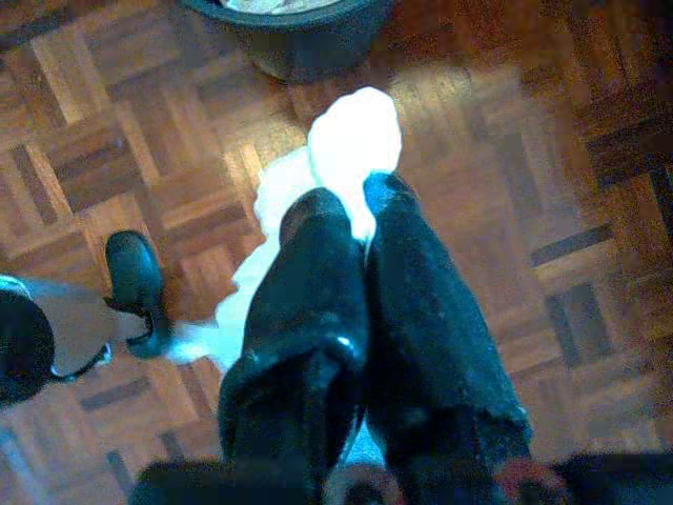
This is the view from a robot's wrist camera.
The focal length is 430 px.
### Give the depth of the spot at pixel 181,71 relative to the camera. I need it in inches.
24.4 in

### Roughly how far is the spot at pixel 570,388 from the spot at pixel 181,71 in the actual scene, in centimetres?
78.7 cm

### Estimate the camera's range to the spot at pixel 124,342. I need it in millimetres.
669 mm

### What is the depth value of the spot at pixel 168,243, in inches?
25.8 in

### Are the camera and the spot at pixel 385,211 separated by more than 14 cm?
nope

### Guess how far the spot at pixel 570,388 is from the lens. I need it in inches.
27.1 in

